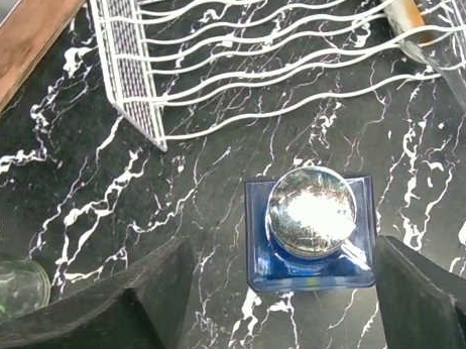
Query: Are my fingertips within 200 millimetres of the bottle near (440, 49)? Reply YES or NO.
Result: NO
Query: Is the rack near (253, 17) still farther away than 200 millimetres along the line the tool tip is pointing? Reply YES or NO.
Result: YES
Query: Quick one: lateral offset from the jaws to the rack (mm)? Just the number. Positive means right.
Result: -35
